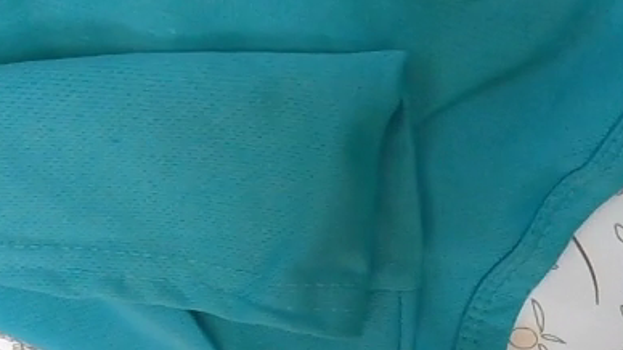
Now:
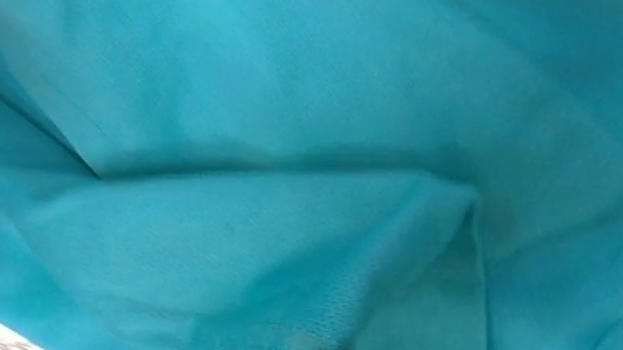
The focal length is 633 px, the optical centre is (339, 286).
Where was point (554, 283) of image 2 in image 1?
[485, 143]
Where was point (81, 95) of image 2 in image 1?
out of view
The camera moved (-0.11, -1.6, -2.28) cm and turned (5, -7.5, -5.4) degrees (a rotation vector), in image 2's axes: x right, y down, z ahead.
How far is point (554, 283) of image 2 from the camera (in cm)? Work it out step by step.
Match in image 1: (485, 143)
Lens distortion: small
Without the rotation = (485, 143) rotated by (-5, 7.5, 5.4) degrees = (583, 214)
Parallax in y = 214 - 283 = -69 px
Pixels from centre = 214 - 286 = -72 px
Depth = (focal length * move down - pixels from centre * move ahead) / parallax = (633 * (-1.6) - (-72) * (-2.28)) / (-69) = (-1012.8 - 164.16) / (-69) = -1176.96 / (-69) = 17.1 cm
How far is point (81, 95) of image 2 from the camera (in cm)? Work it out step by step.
Match in image 1: out of view, so can't triangulate
Depth by eye ≈ 18.4 cm
